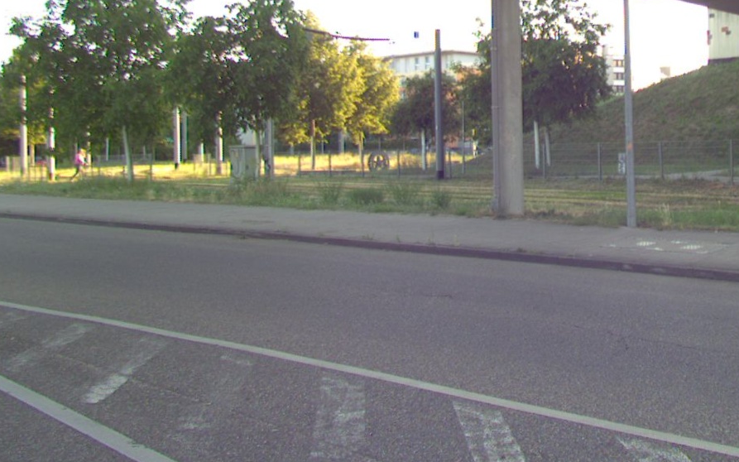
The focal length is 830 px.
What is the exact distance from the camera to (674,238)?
12.3 metres

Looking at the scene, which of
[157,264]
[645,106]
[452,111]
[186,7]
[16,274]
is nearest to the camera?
[16,274]

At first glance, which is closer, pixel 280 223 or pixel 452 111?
pixel 280 223

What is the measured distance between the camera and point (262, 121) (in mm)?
26864

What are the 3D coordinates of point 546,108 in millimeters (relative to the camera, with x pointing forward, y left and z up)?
(36088, -7905, 5285)

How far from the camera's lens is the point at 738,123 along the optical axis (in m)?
37.1

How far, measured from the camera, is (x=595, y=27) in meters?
31.8

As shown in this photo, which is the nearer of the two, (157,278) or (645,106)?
(157,278)

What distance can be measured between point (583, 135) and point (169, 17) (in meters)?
22.4

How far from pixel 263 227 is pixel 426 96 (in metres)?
25.5

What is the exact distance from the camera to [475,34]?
121 ft

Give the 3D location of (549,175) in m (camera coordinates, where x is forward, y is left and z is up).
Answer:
(34.01, -7.57, 2.24)

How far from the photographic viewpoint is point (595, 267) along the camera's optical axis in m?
10.6

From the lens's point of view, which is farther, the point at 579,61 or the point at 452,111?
the point at 452,111

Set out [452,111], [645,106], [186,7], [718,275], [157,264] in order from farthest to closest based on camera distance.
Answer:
[645,106], [452,111], [186,7], [157,264], [718,275]

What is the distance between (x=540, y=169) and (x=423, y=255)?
22456mm

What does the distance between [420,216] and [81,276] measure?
797 centimetres

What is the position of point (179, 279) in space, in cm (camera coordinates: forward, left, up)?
(1065, 221, -53)

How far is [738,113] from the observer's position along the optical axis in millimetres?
37757

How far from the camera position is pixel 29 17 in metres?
28.3

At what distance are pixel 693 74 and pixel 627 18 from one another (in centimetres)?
3365

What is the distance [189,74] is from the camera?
2547cm

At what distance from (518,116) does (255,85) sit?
9.48 meters
